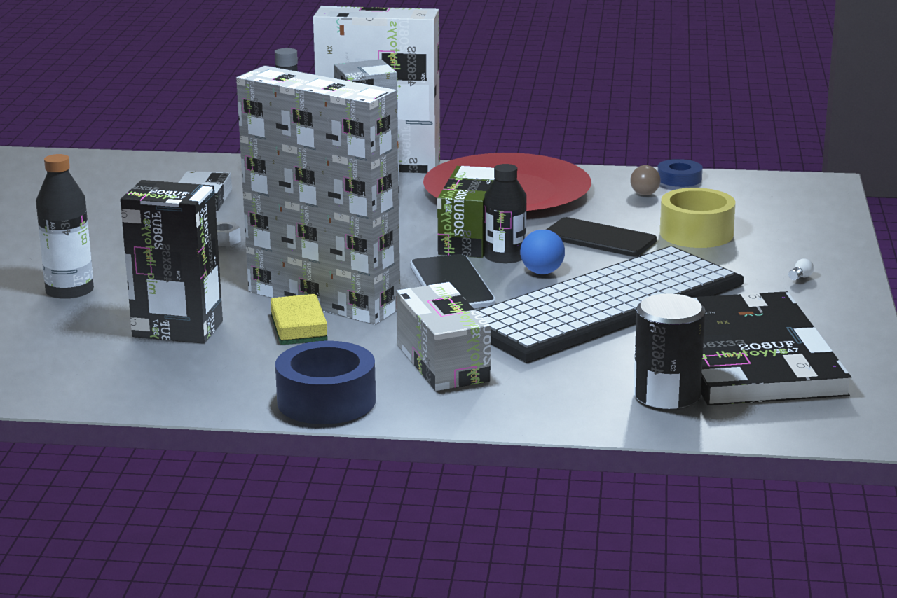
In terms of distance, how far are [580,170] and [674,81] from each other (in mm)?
2915

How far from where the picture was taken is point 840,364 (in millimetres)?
2031

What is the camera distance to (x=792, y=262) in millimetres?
2359

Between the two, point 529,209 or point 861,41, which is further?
point 861,41

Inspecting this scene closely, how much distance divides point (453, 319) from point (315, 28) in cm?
72.9

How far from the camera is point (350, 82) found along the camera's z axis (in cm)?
214.5

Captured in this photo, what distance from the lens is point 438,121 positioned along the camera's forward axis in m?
2.682

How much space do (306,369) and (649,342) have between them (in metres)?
0.383

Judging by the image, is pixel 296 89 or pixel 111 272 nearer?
pixel 296 89

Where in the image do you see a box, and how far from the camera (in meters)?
(443, 336), 2.005 meters

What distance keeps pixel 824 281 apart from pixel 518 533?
3.226 ft

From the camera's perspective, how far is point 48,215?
87.63 inches

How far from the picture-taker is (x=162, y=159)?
2739mm

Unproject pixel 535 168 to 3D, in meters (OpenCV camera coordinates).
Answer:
(0.127, -0.191, 2.664)

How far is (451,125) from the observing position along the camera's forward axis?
5.105 meters

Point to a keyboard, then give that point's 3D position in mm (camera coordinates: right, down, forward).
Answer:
(599, 302), at (183, 4, 2207)

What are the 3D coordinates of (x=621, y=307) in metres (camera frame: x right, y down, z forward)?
(0.209, 0.010, 2.193)

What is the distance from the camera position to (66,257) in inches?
88.47

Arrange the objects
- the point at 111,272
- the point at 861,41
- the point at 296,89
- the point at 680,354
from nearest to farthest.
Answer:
the point at 680,354 < the point at 296,89 < the point at 111,272 < the point at 861,41
